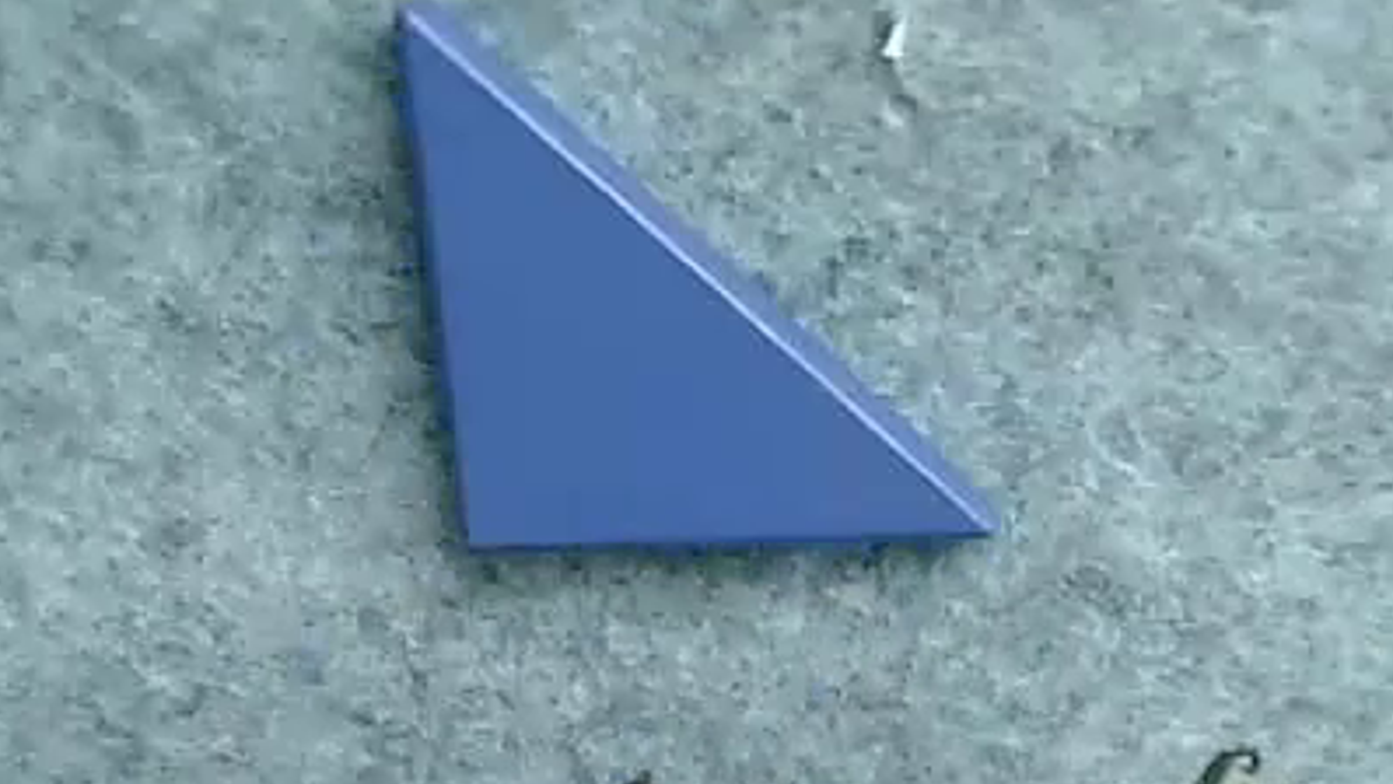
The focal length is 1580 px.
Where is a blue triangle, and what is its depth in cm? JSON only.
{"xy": [635, 404], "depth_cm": 13.3}
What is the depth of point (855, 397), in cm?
13.5
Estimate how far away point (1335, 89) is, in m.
0.13
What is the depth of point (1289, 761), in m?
0.15
